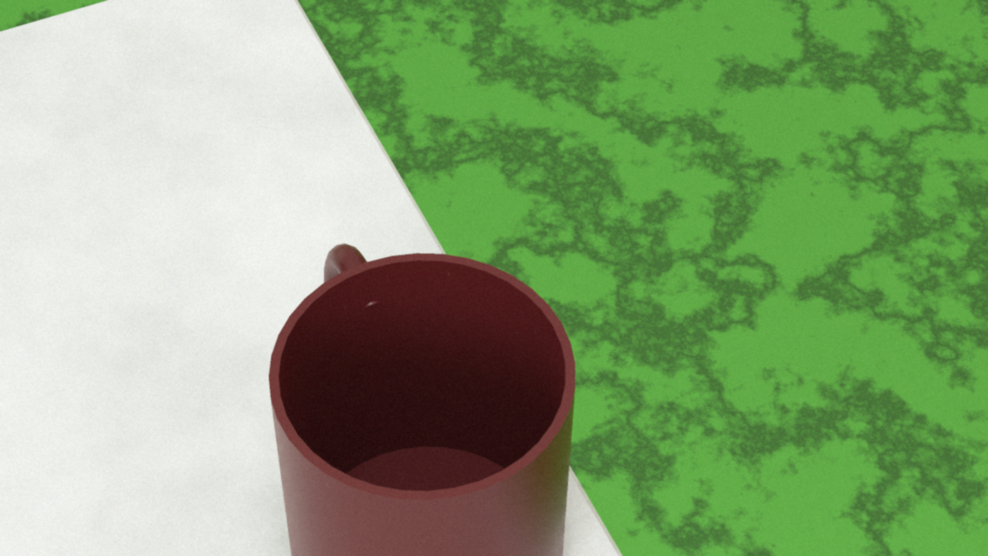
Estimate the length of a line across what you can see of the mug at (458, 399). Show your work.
True size ≈ 8.9 cm
Edge pixels: (271, 399), (573, 399)
Size in the image = 573 - 271 = 302 px
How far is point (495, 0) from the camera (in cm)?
188.4
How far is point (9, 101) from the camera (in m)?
0.795
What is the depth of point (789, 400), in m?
1.582
